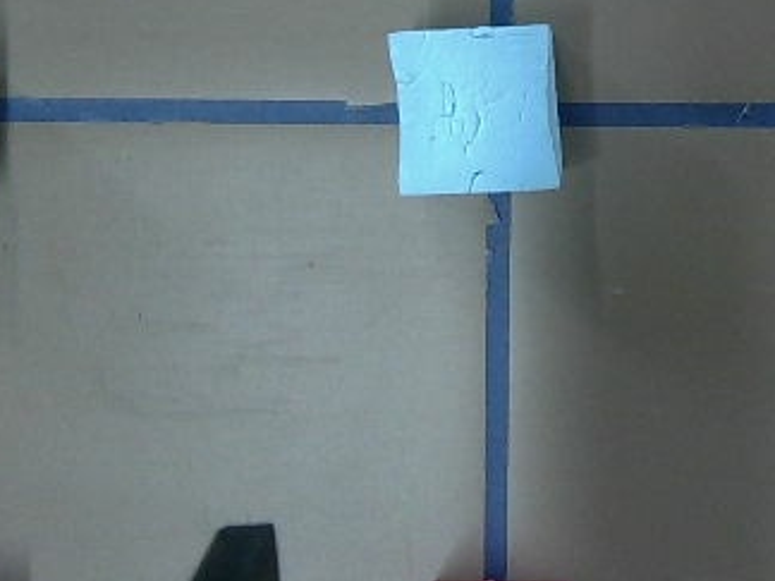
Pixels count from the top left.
<question>How far does the pale blue foam cube sit from the gripper fingertips, in inches?</question>
<answer>9.9 in.</answer>
